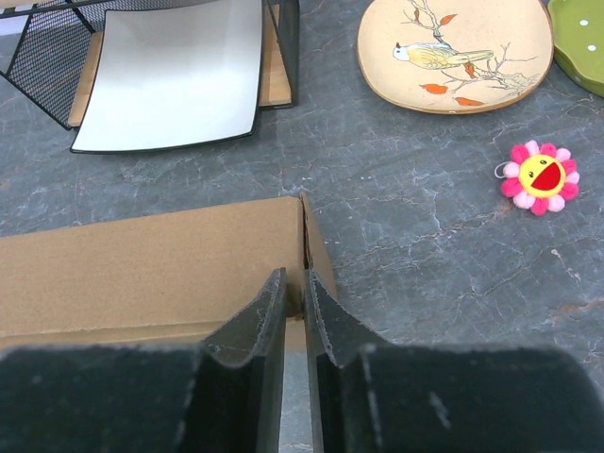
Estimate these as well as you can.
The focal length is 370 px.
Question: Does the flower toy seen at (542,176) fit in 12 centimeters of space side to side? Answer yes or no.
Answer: yes

